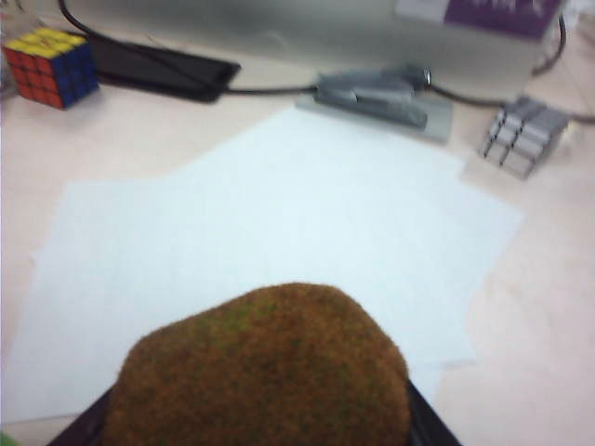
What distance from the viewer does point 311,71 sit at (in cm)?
57.2

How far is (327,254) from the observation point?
33.9cm

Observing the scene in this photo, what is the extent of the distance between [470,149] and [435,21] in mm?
165

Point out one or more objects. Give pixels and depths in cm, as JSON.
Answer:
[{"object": "stapler", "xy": [376, 93], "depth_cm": 48.5}, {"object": "grey cube", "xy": [522, 135], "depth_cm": 41.9}, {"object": "paper", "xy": [280, 233], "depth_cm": 35.0}, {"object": "kiwi", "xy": [261, 373], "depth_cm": 8.3}]

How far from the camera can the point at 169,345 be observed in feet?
0.287

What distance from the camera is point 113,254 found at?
1.048 feet

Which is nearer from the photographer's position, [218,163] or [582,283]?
[582,283]

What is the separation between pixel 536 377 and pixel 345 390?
255 mm

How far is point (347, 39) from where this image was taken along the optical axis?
54.9 centimetres

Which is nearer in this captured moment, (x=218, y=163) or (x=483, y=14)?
(x=218, y=163)

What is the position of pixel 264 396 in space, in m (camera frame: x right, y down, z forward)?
(-0.007, 0.033, 0.081)

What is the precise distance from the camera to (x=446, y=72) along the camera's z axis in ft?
1.798

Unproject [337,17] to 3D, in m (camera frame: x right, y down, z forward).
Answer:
(0.043, -0.257, 0.534)

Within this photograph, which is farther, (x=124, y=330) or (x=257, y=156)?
(x=257, y=156)

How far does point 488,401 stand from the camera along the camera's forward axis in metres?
0.264

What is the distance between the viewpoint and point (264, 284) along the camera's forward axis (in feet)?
1.024

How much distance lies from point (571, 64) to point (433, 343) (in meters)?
0.607

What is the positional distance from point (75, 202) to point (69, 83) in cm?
16.4
